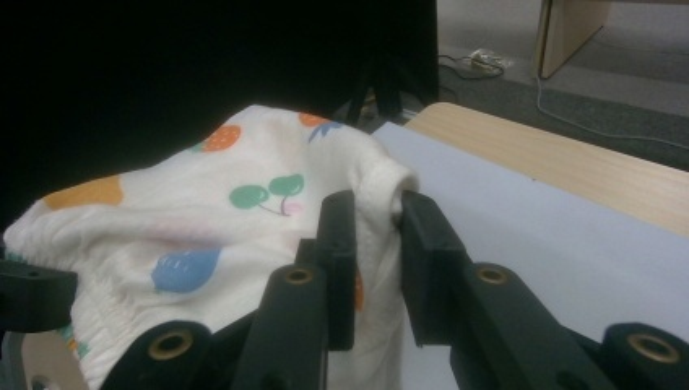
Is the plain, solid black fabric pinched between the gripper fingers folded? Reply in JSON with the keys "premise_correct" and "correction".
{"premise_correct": false, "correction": "The fabric between the gripper fingers is white with a colourful fruit print, not plain black."}

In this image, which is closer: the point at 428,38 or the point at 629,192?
The point at 629,192

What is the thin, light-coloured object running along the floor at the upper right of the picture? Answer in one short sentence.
It is a cable lying on the floor.

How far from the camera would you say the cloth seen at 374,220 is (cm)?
Approximately 9.1 centimeters

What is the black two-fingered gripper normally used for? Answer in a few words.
Grasping and holding objects

